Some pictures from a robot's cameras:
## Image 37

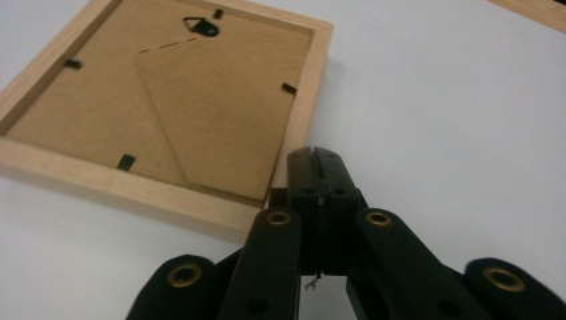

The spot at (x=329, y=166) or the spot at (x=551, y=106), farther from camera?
The spot at (x=551, y=106)
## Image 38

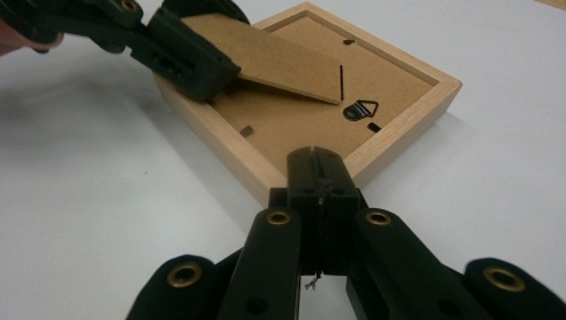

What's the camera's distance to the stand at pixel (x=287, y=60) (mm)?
147 mm
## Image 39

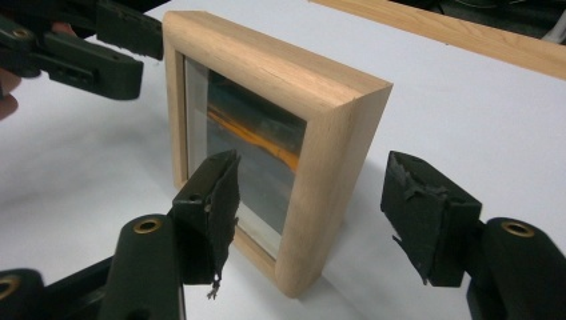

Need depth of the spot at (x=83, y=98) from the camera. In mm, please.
325 mm
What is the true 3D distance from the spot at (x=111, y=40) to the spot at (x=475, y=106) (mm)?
282 mm
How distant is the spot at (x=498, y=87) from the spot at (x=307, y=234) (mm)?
243 mm
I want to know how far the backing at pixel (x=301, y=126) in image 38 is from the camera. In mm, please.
130 mm
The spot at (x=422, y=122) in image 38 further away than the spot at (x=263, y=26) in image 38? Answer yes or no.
No
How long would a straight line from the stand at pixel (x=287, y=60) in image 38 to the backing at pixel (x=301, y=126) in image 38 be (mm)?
39 mm
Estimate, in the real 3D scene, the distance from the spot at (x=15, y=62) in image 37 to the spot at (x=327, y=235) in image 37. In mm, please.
190 mm
